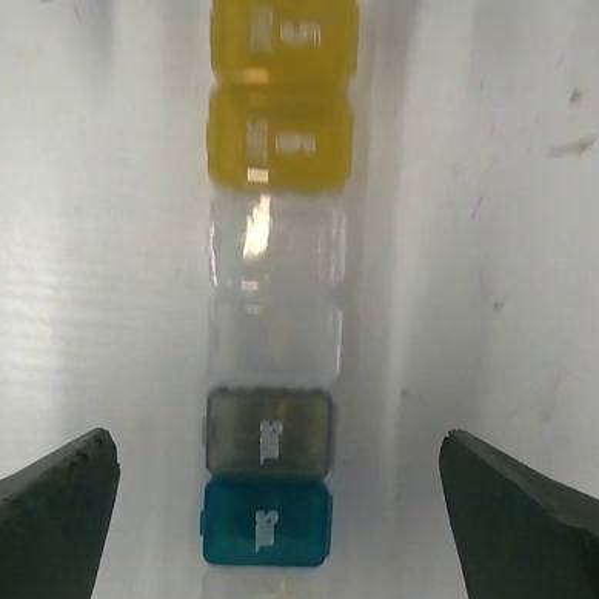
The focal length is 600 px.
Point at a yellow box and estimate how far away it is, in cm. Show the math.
Position in the image: (268, 42)
Endpoints: (211, 43), (358, 43)
Size in pixels = 358 - 211 = 147 px
True size ≈ 4.1 cm
Depth = focal length × true size / size in pixels = 600 × 4.1 / 147 = 16.7 cm
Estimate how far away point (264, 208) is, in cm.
19.4
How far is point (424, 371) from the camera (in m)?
0.204
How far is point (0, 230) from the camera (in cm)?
19.3
